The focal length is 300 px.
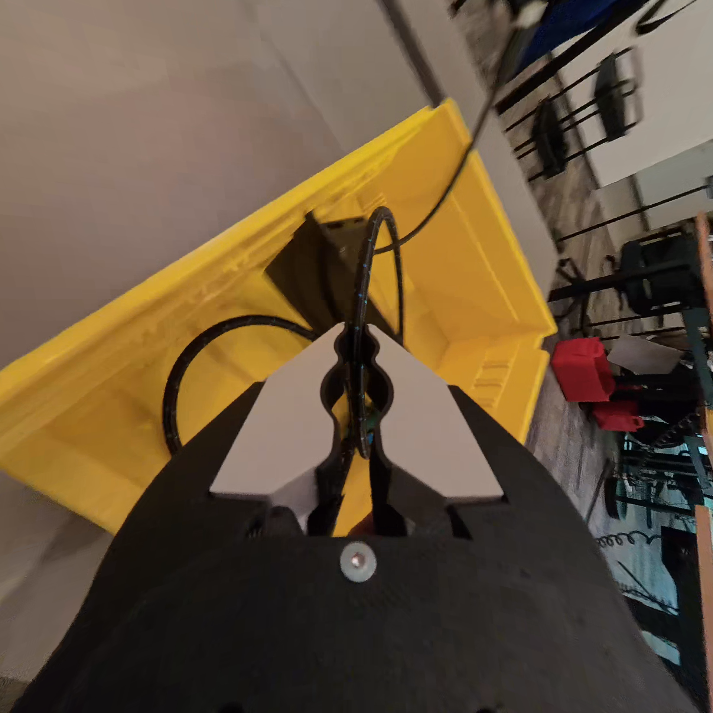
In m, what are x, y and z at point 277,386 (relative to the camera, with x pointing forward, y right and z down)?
(0.093, -0.025, 0.009)

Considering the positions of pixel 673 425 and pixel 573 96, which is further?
pixel 573 96

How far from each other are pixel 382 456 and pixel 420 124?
21.4 centimetres

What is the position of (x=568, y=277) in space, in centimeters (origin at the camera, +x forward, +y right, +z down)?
(241.9, 171.6, -63.5)

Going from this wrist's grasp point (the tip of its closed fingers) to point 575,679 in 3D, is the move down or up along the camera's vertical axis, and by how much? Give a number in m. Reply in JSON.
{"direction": "down", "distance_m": 0.057}

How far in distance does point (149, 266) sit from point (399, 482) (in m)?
0.187

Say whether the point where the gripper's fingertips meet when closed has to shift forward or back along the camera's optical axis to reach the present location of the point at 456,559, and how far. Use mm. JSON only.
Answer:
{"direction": "back", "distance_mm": 103}

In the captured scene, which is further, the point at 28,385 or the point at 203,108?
the point at 203,108

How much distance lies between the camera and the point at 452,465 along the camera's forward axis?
0.070m

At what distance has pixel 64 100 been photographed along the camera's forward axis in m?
0.159

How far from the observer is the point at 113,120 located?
0.561 feet

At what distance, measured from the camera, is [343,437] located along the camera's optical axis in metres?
0.241

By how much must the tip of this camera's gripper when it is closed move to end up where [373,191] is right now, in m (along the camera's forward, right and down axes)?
(0.115, 0.015, -0.133)

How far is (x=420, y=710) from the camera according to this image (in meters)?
0.036

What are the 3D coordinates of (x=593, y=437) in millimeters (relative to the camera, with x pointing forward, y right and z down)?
(2759, 2184, 748)

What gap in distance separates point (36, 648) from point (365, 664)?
0.622 ft

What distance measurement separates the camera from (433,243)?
275 mm

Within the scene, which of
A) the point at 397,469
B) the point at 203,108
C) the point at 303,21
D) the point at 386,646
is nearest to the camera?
the point at 386,646

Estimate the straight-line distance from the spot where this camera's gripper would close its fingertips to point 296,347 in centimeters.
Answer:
8.7

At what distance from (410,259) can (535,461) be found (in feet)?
0.844

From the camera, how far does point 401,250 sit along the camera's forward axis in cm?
29.6

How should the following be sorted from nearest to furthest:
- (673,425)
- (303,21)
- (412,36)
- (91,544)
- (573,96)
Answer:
(91,544)
(303,21)
(412,36)
(673,425)
(573,96)

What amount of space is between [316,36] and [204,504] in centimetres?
38.6

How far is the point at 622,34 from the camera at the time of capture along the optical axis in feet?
9.014

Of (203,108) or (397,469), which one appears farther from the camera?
(203,108)

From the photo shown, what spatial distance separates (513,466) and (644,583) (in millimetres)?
5108

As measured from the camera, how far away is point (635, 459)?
3130 mm
